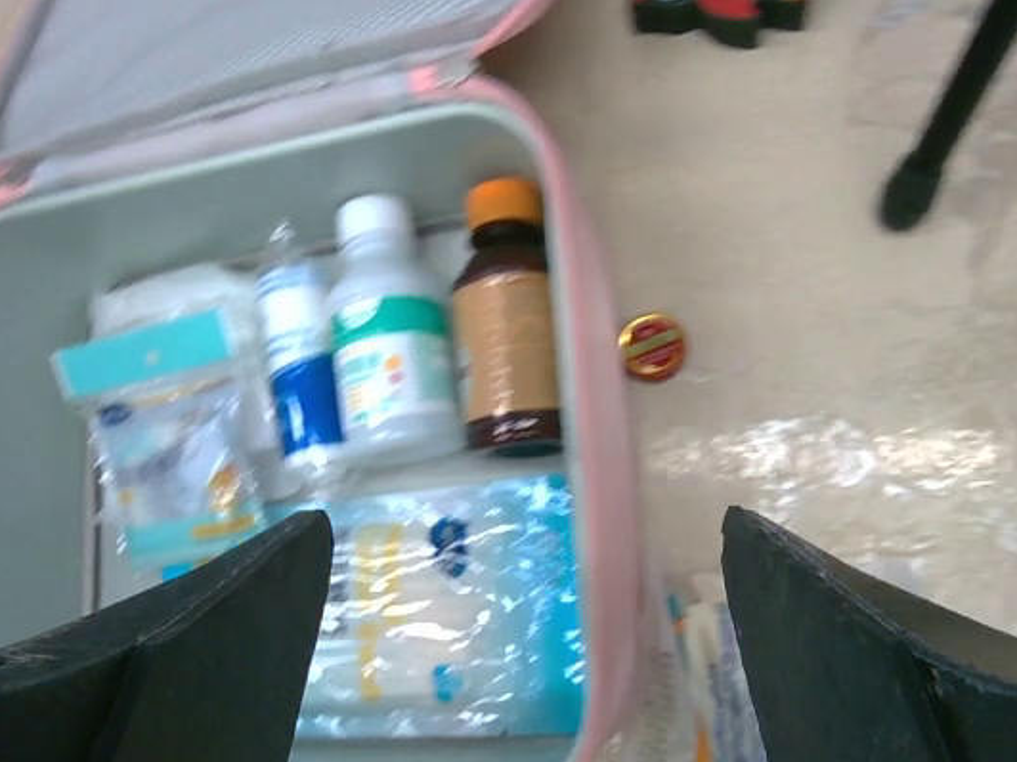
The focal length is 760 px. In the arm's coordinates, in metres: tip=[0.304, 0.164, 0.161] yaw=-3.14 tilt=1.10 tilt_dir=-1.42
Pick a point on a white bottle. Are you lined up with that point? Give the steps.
White bottle: pixel (389, 302)
Spot straight below the gripper: (588, 545)
Gap right in the picture ≈ -0.077 m
Gap up in the picture ≈ 0.088 m
Picture right, in the arm's axes = (cos(yaw), sin(yaw)) = (cos(-3.14), sin(-3.14)) = (-1.000, -0.002)
Picture up, in the arm's axes = (-sin(yaw), cos(yaw)) = (0.002, -1.000)
Move = gap right × picture right + gap up × picture up = -0.077 × (-1.000, -0.002) + 0.088 × (0.002, -1.000) = (0.077, -0.088) m
Target = tip + move = (0.304, 0.164) + (0.077, -0.088) = (0.381, 0.076) m
Length of the move = √(0.077² + (-0.088)²) = 0.117 m
Lined up (within 0.02 m)? 0.117 ≥ 0.02, so no
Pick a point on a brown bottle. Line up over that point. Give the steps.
Brown bottle: pixel (503, 300)
Spot straight below the gripper: (588, 545)
Gap right in the picture ≈ -0.034 m
Gap up in the picture ≈ 0.084 m
Picture right, in the arm's axes = (cos(yaw), sin(yaw)) = (cos(-3.14), sin(-3.14)) = (-1.000, -0.002)
Picture up, in the arm's axes = (-sin(yaw), cos(yaw)) = (0.002, -1.000)
Move = gap right × picture right + gap up × picture up = -0.034 × (-1.000, -0.002) + 0.084 × (0.002, -1.000) = (0.034, -0.084) m
Target = tip + move = (0.304, 0.164) + (0.034, -0.084) = (0.338, 0.080) m
Length of the move = √(0.034² + (-0.084)²) = 0.091 m
Lined up before moving (within 0.02 m)? 0.091 ≥ 0.02, so no
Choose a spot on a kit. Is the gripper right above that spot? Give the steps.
Kit: pixel (173, 111)
Spot straight below the gripper: (588, 545)
Gap right in the picture ≈ -0.147 m
Gap up in the picture ≈ 0.154 m
Picture right, in the arm's axes = (cos(yaw), sin(yaw)) = (cos(-3.14), sin(-3.14)) = (-1.000, -0.002)
Picture up, in the arm's axes = (-sin(yaw), cos(yaw)) = (0.002, -1.000)
Move = gap right × picture right + gap up × picture up = -0.147 × (-1.000, -0.002) + 0.154 × (0.002, -1.000) = (0.147, -0.154) m
Target = tip + move = (0.304, 0.164) + (0.147, -0.154) = (0.451, 0.010) m
Length of the move = √(0.147² + (-0.154)²) = 0.213 m
Lined up (within 0.02 m)? 0.213 ≥ 0.02, so no
